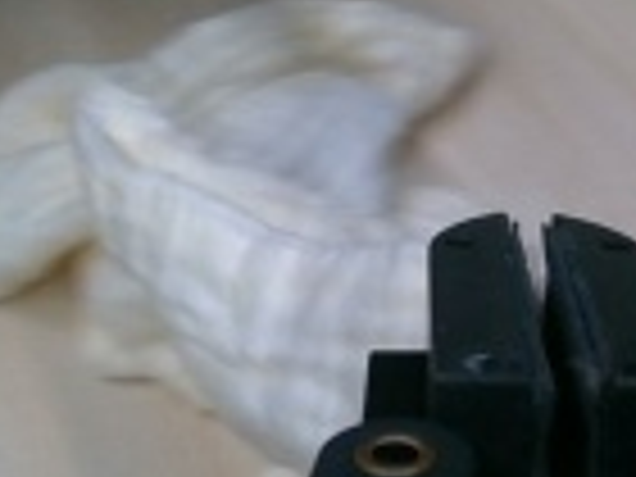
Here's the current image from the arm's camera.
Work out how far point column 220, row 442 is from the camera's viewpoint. 22 cm
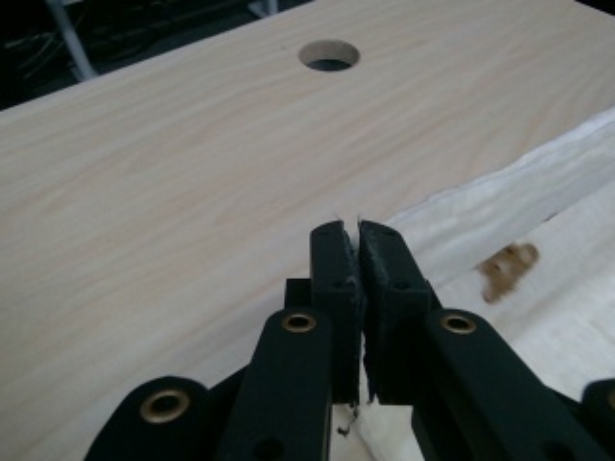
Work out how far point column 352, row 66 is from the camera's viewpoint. 34 cm
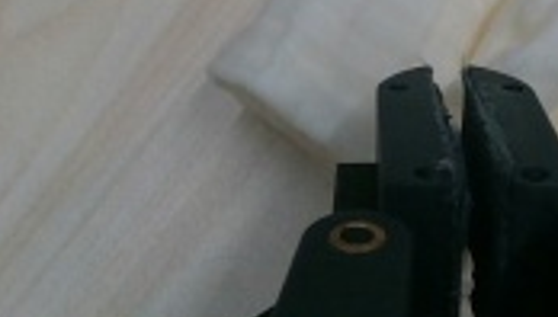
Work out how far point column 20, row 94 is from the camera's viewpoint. 15 cm
